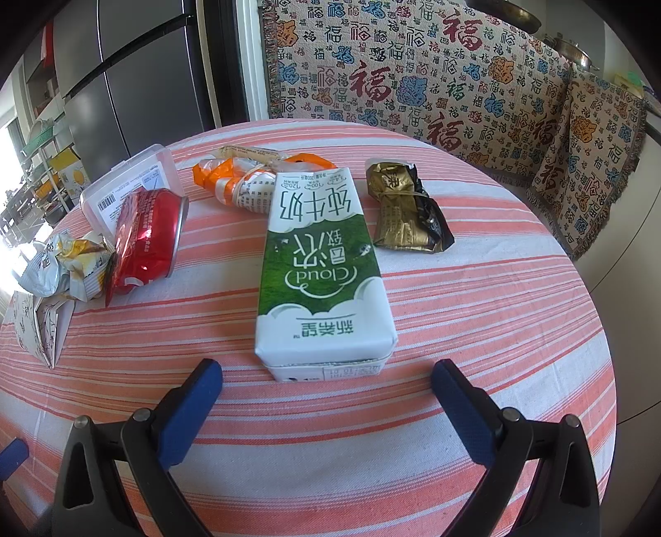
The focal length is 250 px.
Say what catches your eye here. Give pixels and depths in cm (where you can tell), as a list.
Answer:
- striped tablecloth (496, 298): 13.1 cm
- clear plastic box (136, 182)
- milk carton (324, 264): 9.5 cm
- gold wrapper (407, 215): 14.6 cm
- orange bag (231, 178): 15.8 cm
- crushed red can (149, 238): 10.6 cm

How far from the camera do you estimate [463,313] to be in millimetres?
125

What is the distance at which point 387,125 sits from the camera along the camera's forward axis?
0.610 metres

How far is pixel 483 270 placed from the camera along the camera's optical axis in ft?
0.473

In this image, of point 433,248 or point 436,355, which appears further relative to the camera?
point 433,248

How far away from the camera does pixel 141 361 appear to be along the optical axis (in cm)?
10.6

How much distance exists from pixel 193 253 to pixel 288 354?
11.6cm

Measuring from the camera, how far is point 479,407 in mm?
66

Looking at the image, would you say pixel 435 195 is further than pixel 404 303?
Yes

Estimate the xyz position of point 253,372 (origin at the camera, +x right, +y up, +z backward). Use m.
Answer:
(-0.033, -0.040, -0.106)

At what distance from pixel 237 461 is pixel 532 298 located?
194 millimetres

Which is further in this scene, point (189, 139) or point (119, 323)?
point (189, 139)

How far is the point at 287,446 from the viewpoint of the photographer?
0.285ft

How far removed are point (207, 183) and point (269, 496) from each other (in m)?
0.192

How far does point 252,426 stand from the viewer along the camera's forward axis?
91mm

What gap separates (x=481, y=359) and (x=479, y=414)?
0.178ft

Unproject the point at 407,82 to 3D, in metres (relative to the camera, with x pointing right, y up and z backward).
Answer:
(0.215, 0.538, -0.489)

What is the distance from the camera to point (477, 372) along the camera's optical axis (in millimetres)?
104
